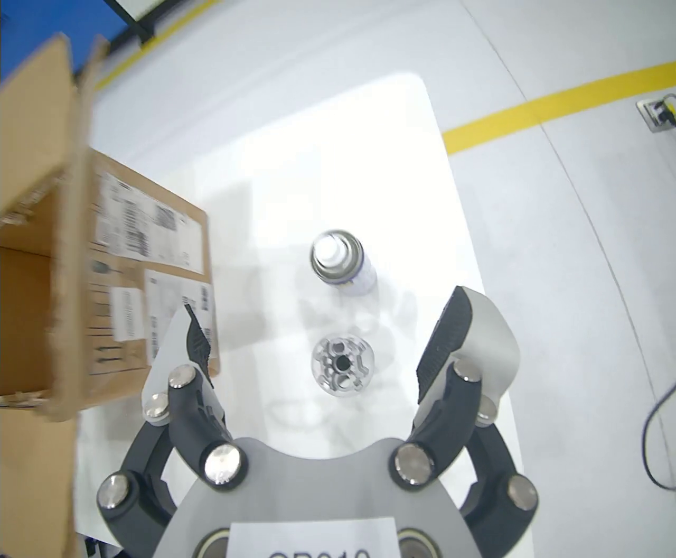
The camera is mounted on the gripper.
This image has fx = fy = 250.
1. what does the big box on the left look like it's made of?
It looks like brown corrugated cardboard.
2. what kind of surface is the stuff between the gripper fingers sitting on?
It's on a smooth white tabletop with rounded corners.
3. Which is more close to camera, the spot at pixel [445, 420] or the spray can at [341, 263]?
The spot at pixel [445, 420].
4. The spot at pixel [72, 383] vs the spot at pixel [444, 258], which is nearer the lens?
The spot at pixel [72, 383].
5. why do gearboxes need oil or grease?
Lubricant cuts friction and wear between the gear teeth and helps carry heat away.
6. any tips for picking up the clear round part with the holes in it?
Grip gently by the outer rim.
